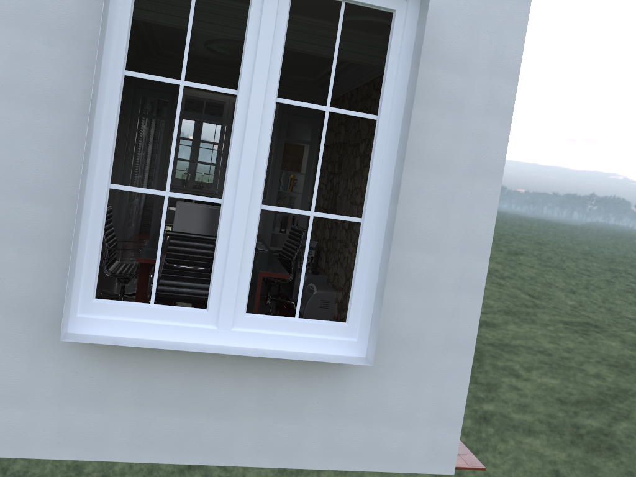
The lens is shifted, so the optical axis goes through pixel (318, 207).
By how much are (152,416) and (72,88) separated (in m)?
1.71

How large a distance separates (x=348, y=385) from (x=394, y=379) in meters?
0.27

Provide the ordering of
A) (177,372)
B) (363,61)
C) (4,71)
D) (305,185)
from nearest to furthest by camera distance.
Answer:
(4,71)
(177,372)
(363,61)
(305,185)

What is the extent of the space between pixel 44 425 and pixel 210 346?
931 millimetres

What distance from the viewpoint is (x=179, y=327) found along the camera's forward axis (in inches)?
107

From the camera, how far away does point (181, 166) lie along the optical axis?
8.48 meters

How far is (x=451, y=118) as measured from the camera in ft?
10.1

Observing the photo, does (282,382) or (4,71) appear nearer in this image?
(4,71)

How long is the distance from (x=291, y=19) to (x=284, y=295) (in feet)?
12.5

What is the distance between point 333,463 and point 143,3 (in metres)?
4.01

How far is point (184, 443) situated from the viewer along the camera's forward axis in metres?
2.91

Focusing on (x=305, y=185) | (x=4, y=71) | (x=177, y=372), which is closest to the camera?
(x=4, y=71)

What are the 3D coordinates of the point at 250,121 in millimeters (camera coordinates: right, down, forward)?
(-334, -428, 2724)

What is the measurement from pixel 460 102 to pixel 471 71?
0.19m

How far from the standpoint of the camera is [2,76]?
261 cm

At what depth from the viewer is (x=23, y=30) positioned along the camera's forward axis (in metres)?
2.62

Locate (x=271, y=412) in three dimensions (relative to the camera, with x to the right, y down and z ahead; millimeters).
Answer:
(-252, 1116, 2994)

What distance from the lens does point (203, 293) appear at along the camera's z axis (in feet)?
14.9

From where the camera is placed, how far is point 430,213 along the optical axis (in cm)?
309

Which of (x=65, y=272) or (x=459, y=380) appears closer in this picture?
(x=65, y=272)

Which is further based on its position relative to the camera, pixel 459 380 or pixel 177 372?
pixel 459 380

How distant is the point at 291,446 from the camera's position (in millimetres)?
3032

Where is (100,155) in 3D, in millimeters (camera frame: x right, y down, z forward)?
(-1033, -248, 2610)
